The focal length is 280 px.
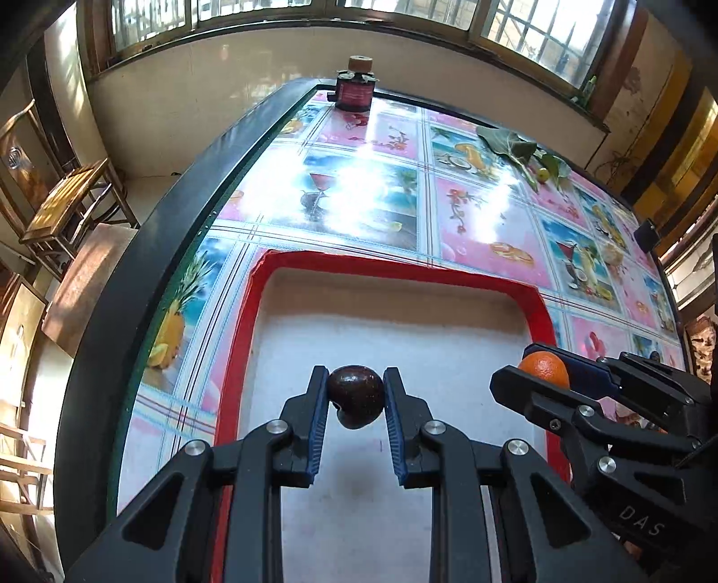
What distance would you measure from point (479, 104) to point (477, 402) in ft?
3.920

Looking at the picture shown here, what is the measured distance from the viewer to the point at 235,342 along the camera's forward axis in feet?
0.432

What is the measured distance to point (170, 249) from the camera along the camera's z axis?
0.180 m

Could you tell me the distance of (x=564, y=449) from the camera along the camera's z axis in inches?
2.62

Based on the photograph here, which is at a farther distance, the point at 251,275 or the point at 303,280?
the point at 303,280

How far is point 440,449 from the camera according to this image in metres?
0.068

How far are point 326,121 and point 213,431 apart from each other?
0.369 m

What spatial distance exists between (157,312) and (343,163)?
22.6 centimetres

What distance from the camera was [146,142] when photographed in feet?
3.353

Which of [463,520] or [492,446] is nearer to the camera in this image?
[463,520]

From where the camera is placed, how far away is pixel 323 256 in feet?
0.536

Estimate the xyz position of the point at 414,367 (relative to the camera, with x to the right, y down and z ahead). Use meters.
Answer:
(0.036, 0.040, 0.165)

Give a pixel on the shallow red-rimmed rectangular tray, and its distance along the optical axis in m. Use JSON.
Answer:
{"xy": [404, 269], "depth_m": 0.171}

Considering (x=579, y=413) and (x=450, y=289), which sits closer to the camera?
(x=579, y=413)

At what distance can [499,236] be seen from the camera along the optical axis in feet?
0.793

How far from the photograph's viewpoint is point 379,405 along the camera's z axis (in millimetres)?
109

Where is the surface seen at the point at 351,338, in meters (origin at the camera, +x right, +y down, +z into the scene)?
(-0.003, 0.022, 0.169)

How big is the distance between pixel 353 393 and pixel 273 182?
0.215 meters

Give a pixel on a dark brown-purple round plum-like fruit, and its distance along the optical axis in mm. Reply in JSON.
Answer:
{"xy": [356, 396], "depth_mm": 106}
